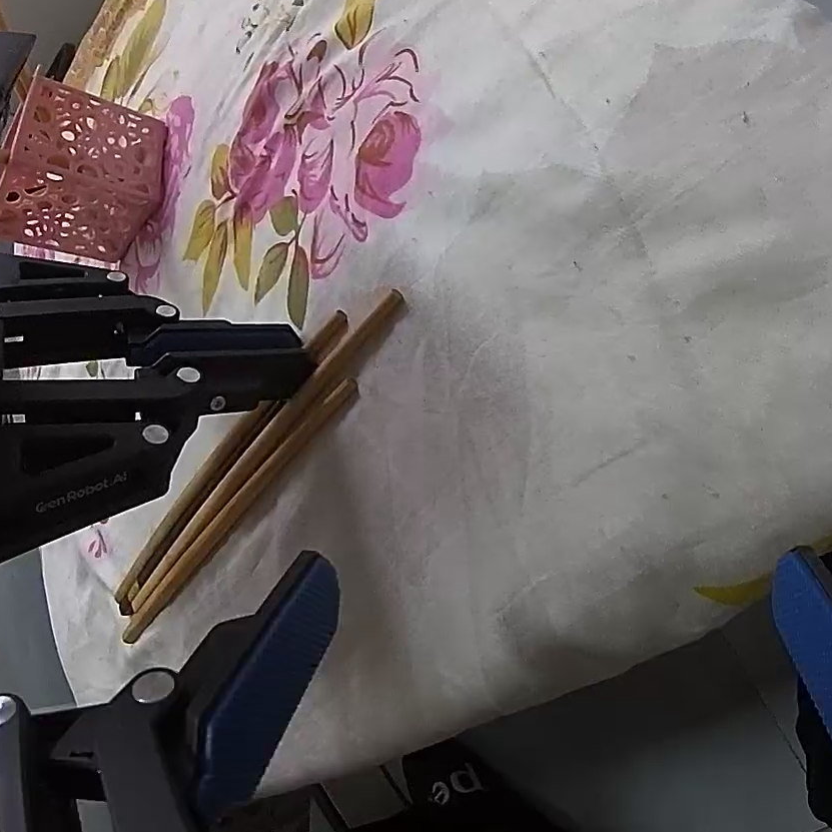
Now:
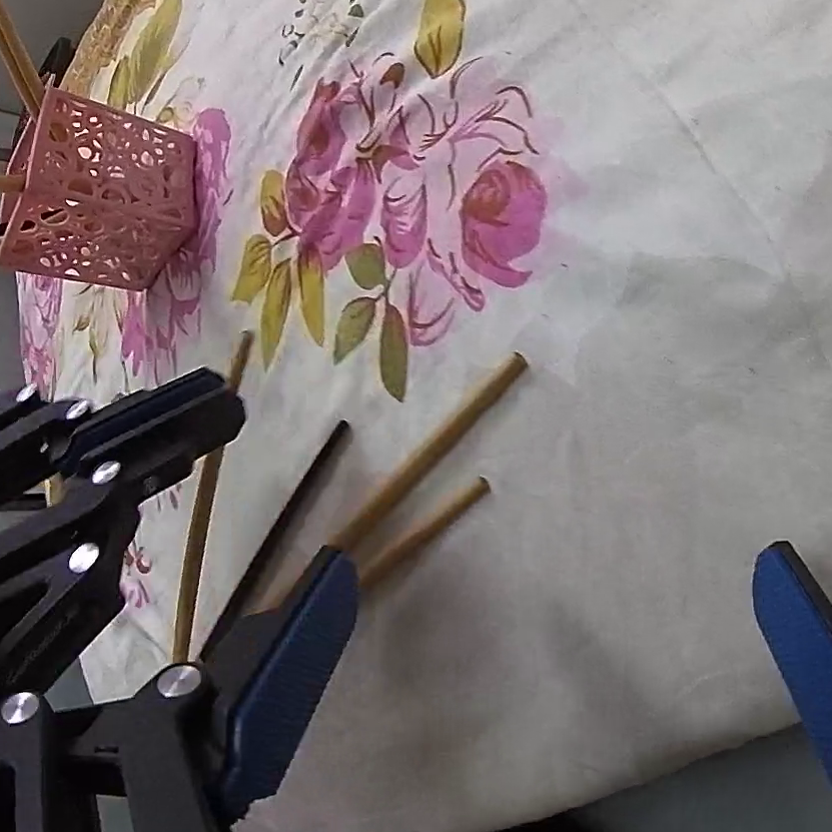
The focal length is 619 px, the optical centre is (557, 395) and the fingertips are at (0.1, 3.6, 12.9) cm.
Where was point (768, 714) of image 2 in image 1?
[608, 622]
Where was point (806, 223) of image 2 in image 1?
[628, 128]
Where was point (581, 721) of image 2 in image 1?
[436, 628]
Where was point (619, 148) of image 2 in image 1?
[481, 88]
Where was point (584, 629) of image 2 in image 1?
[435, 530]
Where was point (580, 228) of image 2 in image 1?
[444, 159]
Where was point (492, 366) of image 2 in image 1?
[370, 289]
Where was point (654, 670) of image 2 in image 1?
[494, 570]
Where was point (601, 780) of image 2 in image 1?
[458, 696]
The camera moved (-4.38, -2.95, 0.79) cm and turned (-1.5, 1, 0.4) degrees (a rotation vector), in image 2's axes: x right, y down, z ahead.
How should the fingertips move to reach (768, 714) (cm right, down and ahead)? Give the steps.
Match in image 1: (608, 622)
Lens distortion: too large to triangulate
Depth by eye ≈ 13.6 cm
Right of the camera ≈ 5.4 cm
Down from the camera ≈ 8.1 cm
Offset = (right, down, depth) - fingertips = (5.4, 8.1, 13.6) - (0.1, 3.6, 12.9) = (5.3, 4.5, 0.7) cm
Between the fingers? no
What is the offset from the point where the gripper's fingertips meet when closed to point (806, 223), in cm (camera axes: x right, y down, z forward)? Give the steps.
Match in image 1: (628, 128)
Lens distortion: too large to triangulate
Depth by eye ≈ 13.4 cm
Right of the camera ≈ 5.9 cm
Down from the camera ≈ -4.1 cm
Offset = (right, down, depth) - fingertips = (5.9, -4.1, 13.4) - (0.1, 3.6, 12.9) = (5.8, -7.7, 0.5) cm
Between the fingers? no
